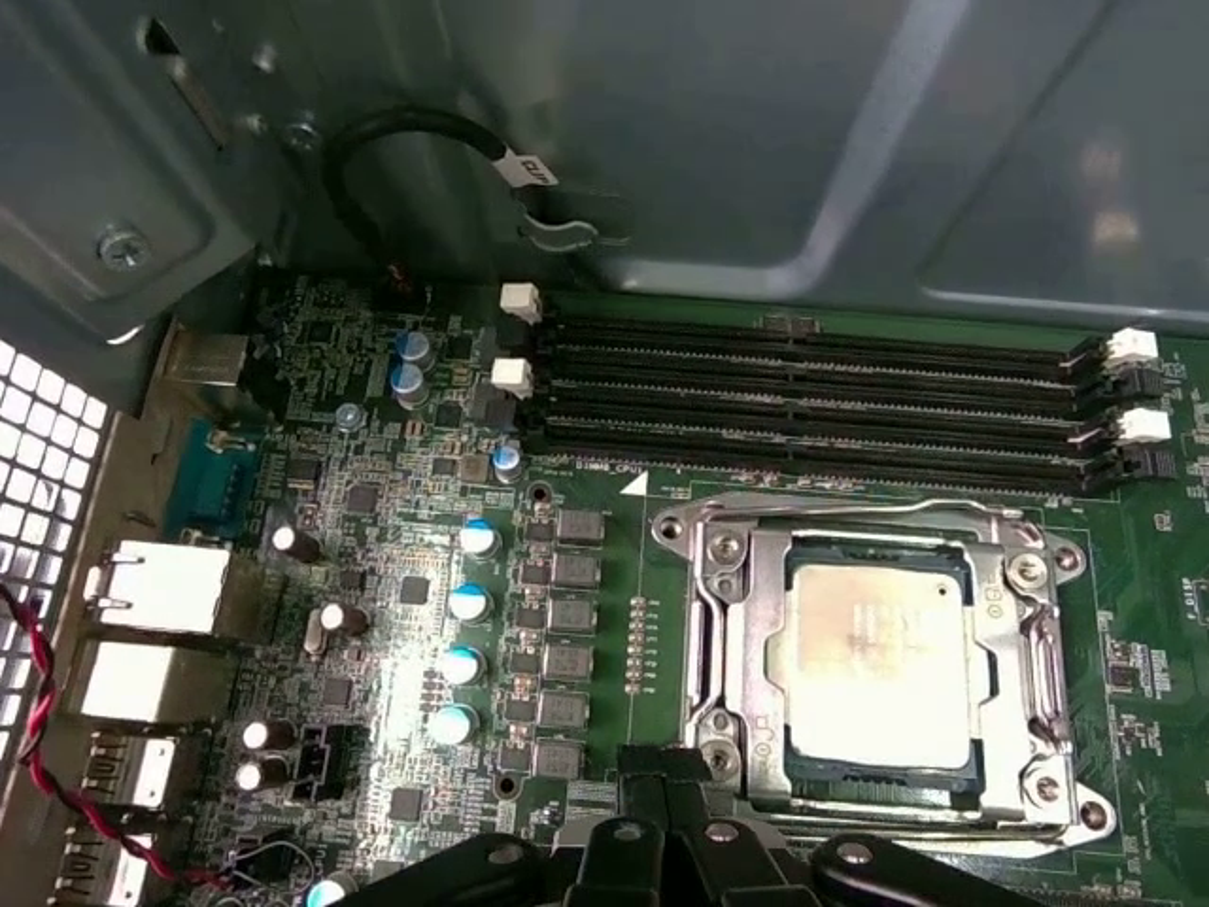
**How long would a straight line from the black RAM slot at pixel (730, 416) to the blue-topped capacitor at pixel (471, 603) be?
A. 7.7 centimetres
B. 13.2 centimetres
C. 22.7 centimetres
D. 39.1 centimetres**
A. 7.7 centimetres

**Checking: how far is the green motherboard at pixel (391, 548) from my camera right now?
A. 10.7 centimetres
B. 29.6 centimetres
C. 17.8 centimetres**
C. 17.8 centimetres

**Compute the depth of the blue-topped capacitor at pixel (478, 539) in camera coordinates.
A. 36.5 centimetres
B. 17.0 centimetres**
B. 17.0 centimetres

